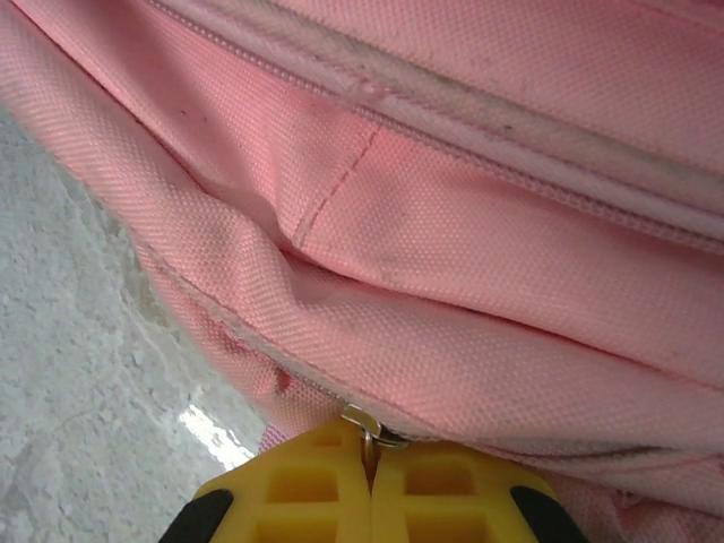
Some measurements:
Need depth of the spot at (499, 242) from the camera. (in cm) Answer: ~6.1 centimeters
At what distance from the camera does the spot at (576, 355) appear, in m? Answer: ~0.059 meters
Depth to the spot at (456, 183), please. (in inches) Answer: ~2.5 inches
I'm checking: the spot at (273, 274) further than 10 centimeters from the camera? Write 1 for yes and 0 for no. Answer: 0
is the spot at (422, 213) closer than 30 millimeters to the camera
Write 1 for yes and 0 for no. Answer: 0
